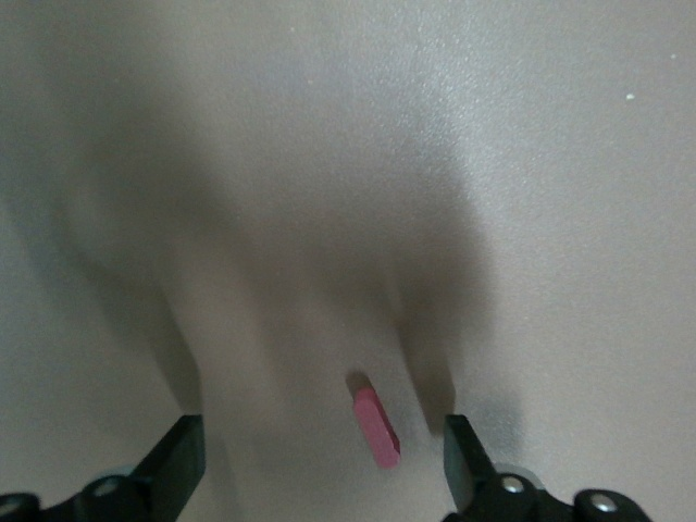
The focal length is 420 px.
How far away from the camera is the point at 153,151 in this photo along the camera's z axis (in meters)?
0.138

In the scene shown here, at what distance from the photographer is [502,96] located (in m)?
0.127

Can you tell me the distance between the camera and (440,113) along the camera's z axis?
0.129 metres

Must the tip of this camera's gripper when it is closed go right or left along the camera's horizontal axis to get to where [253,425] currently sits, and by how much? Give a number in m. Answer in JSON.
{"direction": "left", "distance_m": 0.026}

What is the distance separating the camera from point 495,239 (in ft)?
0.445

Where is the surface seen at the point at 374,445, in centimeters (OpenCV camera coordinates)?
(0.8, 6.3, 14.7)

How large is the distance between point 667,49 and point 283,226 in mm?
125

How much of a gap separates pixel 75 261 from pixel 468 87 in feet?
0.475

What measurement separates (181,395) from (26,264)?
0.237 ft

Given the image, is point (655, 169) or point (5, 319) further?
point (5, 319)

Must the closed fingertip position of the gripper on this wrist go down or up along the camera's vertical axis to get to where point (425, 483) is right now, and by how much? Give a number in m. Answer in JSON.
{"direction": "down", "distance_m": 0.019}

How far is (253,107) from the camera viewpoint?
0.435 ft

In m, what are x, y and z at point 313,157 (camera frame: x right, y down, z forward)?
(-0.012, -0.035, 0.134)

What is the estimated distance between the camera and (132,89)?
0.134 metres

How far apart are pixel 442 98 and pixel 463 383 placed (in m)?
0.095

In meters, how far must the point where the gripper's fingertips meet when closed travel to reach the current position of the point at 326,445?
0.009

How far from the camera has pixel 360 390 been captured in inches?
5.88

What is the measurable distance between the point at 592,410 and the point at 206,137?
6.31 inches

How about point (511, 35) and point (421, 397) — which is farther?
point (421, 397)

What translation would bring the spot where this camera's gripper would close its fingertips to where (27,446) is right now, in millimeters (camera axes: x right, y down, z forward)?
(-119, 10, 2)

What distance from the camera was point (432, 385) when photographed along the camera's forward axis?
148 millimetres

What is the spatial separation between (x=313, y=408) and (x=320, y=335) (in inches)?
1.12

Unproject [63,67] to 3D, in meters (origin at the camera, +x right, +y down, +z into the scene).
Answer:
(-0.093, -0.064, 0.135)

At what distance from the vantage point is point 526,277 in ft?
0.451
